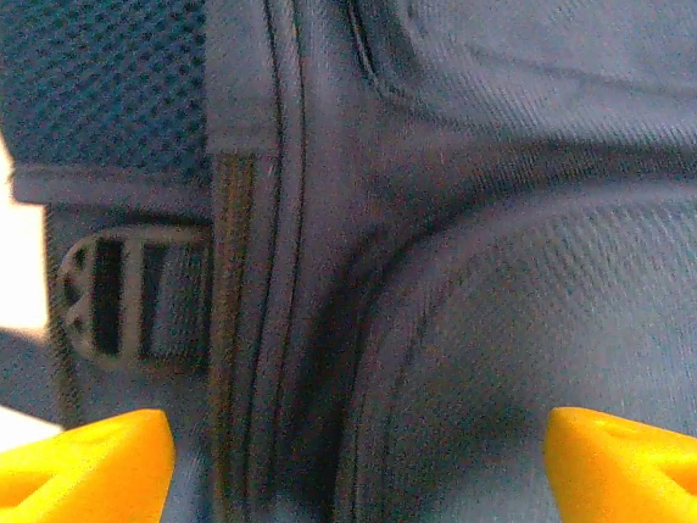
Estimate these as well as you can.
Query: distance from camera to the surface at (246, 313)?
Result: approximately 10.2 cm
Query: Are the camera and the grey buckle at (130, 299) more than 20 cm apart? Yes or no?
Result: no
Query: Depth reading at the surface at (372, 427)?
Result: approximately 10.3 cm
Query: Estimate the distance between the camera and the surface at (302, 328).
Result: approximately 10.4 cm
